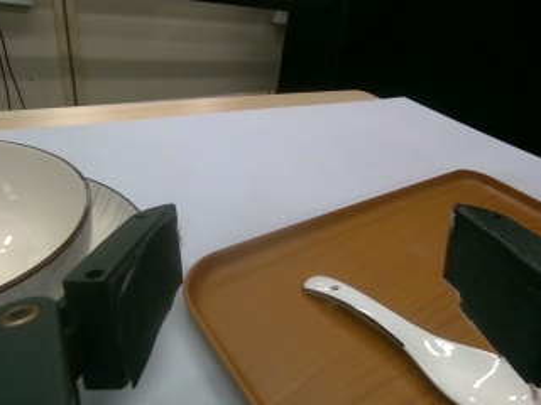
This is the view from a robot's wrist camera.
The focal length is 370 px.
i need the depth for the point at <344, 253>
The point at <344, 253> has a depth from the camera of 26.6 centimeters.

depth of the point at <147, 301>
The distance between the lens and the point at <147, 301> is 7.8 centimeters.

Which is further off, the point at <291, 169> or the point at <366, 321>?
Seen from the camera, of the point at <291, 169> and the point at <366, 321> the further one is the point at <291, 169>.

